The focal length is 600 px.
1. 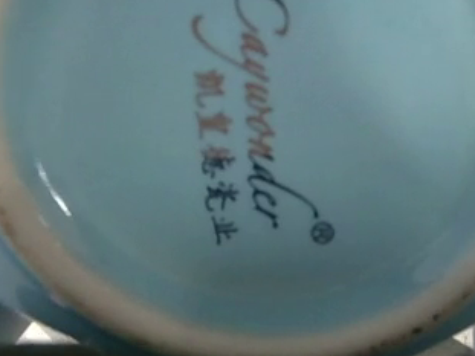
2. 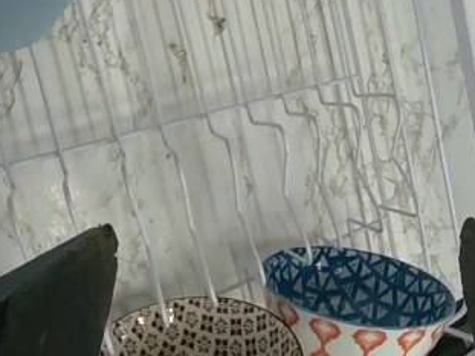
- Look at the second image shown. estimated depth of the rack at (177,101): 385 millimetres
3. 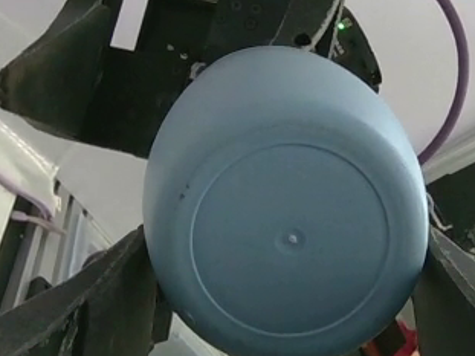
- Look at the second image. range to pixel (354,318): 398 millimetres
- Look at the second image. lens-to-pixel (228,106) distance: 406 millimetres
